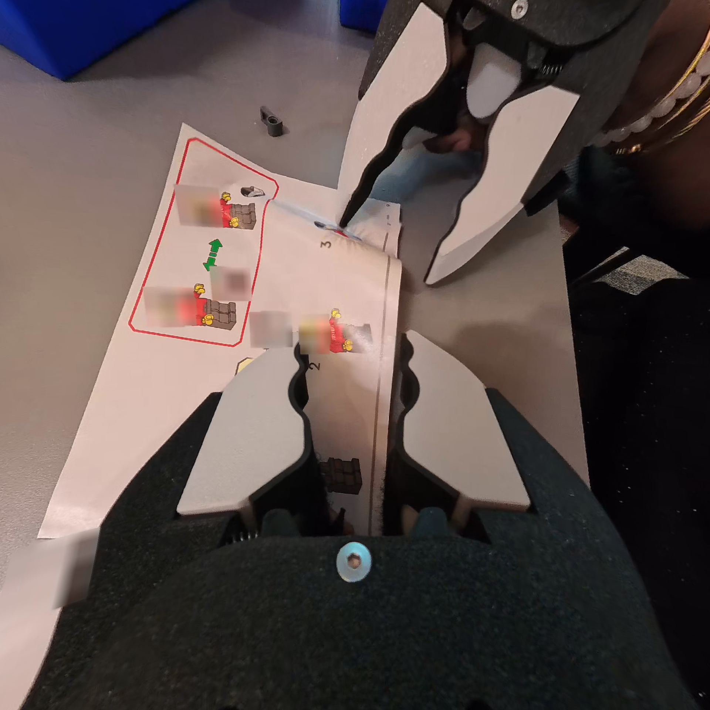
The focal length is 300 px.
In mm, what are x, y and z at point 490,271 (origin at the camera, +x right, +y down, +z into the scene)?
(85, -53, 188)

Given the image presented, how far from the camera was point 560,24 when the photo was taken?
11.1 centimetres

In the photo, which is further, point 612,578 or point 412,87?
point 412,87

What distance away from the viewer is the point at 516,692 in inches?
1.47

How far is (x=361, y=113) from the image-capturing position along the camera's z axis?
14.3cm

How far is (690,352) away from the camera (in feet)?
0.616

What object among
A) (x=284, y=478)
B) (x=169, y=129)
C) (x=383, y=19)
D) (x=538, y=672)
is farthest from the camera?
(x=169, y=129)

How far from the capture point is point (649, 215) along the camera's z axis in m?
0.258

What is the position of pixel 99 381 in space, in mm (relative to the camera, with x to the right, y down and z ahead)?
(-109, 11, 127)

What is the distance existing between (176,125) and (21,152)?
7.7 cm

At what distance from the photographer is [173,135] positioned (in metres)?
0.175

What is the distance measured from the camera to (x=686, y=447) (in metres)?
0.163

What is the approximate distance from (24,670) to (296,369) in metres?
0.130

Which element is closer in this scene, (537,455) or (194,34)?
(537,455)

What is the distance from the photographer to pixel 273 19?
8.80 inches

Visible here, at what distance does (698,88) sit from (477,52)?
136 millimetres

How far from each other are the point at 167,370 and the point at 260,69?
21.7 cm

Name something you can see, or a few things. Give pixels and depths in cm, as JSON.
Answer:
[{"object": "grey table", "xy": [77, 192], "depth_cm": 15.2}, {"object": "white instruction booklet", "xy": [307, 276], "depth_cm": 16.1}, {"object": "blue bin", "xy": [77, 30], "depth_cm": 16.2}]
